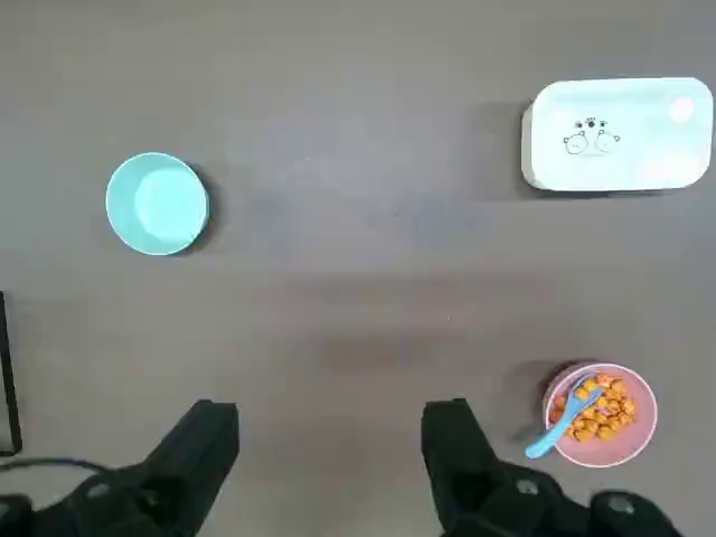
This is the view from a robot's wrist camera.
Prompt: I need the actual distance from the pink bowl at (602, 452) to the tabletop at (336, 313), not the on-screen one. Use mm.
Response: 384 millimetres

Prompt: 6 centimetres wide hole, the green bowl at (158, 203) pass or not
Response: no

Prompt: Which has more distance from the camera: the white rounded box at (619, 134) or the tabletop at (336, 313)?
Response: Farther: the tabletop

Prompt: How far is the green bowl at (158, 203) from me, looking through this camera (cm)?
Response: About 54 centimetres.

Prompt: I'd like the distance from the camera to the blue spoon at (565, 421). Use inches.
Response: Close to 21 inches.

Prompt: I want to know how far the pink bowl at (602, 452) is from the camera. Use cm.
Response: 55 centimetres.

